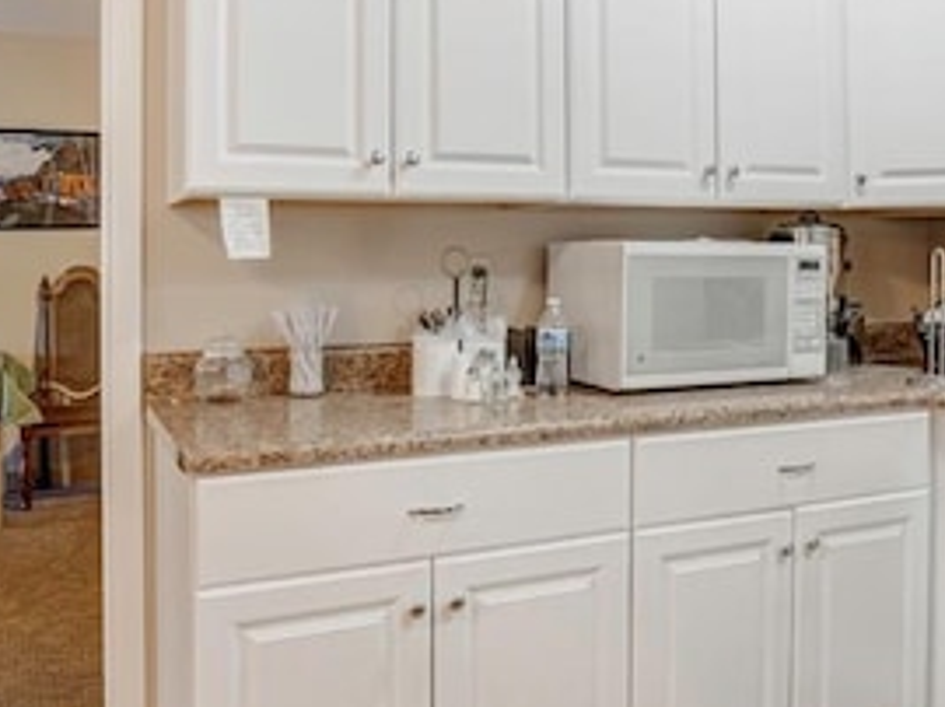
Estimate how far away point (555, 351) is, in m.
2.459
